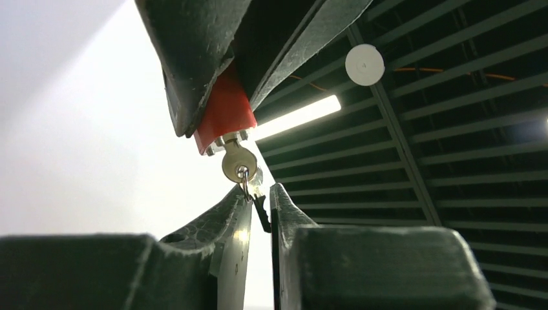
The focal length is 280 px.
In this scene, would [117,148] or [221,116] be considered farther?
[117,148]

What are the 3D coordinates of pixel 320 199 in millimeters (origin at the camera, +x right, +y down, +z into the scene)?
(472, 435, 2636)

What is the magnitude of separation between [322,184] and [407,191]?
2.570 feet

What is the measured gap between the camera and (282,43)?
0.083m

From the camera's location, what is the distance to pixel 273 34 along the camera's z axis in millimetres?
85

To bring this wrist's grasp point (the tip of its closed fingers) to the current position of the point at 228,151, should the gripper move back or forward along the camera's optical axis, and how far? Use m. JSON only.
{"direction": "back", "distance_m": 0.040}

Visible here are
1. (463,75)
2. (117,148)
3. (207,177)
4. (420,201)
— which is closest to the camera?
(117,148)

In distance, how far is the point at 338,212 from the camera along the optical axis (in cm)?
249.7

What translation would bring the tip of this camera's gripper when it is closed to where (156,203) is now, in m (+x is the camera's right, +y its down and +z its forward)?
(-0.270, 0.102, 0.516)

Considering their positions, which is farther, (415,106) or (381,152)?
(381,152)

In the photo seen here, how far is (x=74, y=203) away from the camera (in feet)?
1.862

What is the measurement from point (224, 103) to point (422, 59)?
1.797m

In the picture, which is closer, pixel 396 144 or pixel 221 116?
pixel 221 116

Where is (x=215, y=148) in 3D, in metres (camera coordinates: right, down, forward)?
(-0.022, -0.002, 0.109)

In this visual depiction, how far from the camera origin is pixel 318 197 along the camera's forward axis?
8.673 feet

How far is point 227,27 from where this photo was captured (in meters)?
0.065

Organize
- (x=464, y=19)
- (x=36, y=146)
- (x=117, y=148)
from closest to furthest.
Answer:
(x=36, y=146)
(x=117, y=148)
(x=464, y=19)

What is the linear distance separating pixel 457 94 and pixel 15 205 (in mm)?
1861

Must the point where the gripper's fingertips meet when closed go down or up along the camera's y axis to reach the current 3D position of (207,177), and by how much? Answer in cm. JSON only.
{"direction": "down", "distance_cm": 4.7}

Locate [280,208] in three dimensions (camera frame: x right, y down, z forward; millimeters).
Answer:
(3, 20, 100)

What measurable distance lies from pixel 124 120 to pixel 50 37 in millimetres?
221

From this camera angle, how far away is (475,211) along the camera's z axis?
1.676 metres

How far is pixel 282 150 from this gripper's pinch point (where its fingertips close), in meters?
2.630

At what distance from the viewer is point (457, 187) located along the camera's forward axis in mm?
1698

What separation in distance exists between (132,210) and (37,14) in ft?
1.516

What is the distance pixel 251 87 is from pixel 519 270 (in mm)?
2184

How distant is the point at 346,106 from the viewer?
1.995 m
